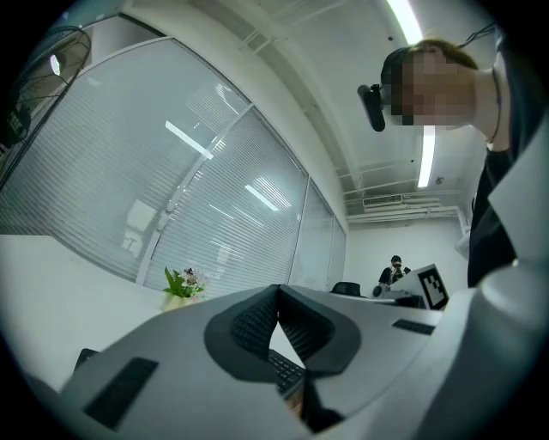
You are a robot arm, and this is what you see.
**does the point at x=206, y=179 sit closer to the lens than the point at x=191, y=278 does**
no

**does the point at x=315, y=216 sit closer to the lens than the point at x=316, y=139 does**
yes

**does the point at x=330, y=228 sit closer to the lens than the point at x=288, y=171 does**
no

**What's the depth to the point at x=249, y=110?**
0.9 metres

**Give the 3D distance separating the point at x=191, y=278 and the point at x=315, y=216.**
1.5 metres

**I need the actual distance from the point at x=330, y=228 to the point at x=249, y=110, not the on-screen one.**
2.0 metres

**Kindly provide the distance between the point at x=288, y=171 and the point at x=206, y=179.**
0.9 metres

